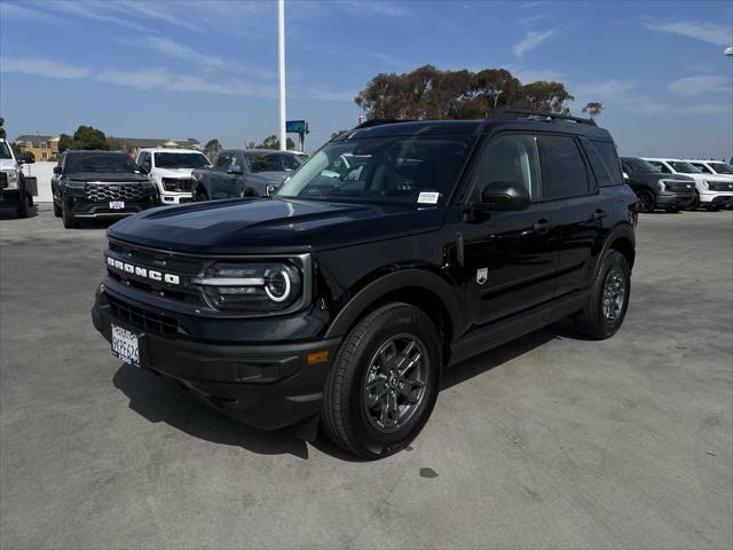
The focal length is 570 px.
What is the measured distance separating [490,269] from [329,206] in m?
1.07

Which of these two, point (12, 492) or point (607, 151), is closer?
point (12, 492)

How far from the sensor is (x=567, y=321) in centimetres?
580

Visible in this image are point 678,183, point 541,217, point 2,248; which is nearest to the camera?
point 541,217

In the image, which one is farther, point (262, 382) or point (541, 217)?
point (541, 217)

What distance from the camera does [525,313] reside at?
401 centimetres

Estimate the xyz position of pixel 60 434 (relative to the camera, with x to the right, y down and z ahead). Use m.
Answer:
(-1.77, 0.92, 3.32)

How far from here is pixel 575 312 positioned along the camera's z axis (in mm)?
4719

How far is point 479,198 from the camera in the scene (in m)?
3.56

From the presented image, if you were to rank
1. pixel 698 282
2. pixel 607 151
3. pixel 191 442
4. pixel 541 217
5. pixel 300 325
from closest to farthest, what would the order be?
pixel 300 325, pixel 191 442, pixel 541 217, pixel 607 151, pixel 698 282

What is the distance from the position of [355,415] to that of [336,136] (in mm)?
2637

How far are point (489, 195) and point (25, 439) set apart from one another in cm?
300

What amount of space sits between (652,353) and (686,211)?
781 inches

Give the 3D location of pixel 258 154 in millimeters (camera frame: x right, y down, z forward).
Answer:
(-2270, -2534, 12055)

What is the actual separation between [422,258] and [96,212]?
1126cm

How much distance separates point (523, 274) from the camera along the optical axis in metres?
3.88

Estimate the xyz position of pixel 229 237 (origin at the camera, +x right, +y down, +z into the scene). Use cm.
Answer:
(-64, -17, 269)

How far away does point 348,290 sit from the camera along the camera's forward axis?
2723 millimetres

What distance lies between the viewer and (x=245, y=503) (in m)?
2.68

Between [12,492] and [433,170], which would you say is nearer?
[12,492]

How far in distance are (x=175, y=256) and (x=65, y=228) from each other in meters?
12.0

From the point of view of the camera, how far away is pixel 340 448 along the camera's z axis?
10.3ft

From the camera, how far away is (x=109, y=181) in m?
12.4
